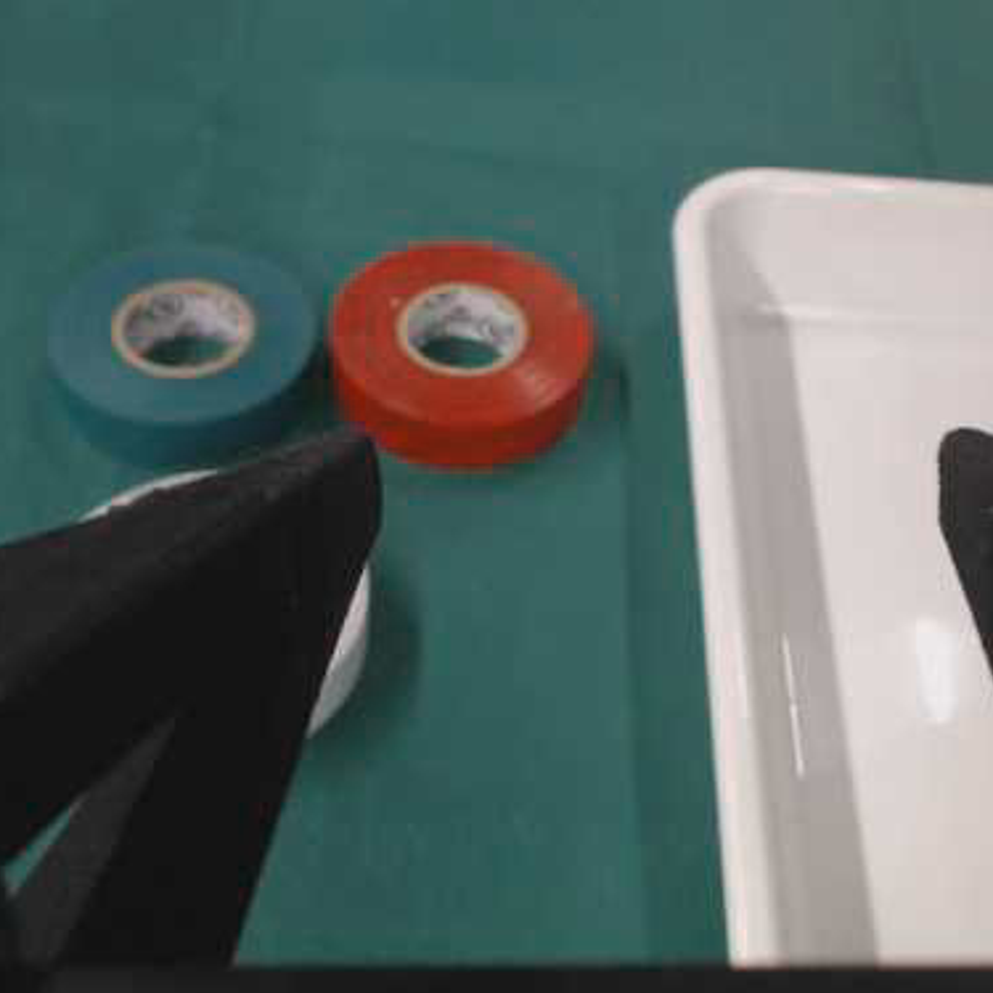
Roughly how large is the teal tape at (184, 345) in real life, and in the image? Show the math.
Actual size: about 6.7 cm
Edges: (48, 354), (313, 354)
Apparent size = 313 - 48 = 265 px
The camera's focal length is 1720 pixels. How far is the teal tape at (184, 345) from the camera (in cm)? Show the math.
Distance from the camera = focal length * actual size / apparent size = 1720 * 6.7 / 265 = 43.5 cm
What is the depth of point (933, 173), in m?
0.587
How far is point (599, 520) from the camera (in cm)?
45.8
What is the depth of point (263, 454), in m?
0.457
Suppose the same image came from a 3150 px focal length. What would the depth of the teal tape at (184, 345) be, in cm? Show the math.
Distance from the camera = focal length * actual size / apparent size = 3150 * 6.7 / 265 = 79.6 cm
